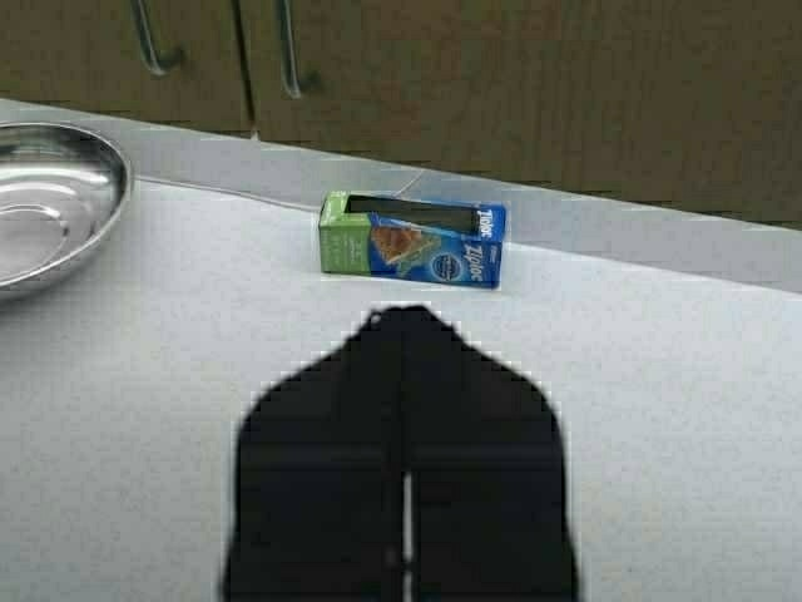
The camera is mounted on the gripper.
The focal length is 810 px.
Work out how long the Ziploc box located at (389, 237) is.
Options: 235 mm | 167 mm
167 mm
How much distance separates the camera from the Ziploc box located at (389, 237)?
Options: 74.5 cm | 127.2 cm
74.5 cm
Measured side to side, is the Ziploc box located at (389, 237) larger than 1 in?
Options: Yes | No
Yes
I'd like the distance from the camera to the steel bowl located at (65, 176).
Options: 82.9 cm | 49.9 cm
82.9 cm
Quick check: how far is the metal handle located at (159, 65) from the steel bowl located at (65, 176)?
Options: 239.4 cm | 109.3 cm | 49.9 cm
49.9 cm
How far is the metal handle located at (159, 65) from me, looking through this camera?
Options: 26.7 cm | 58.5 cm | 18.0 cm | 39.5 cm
39.5 cm
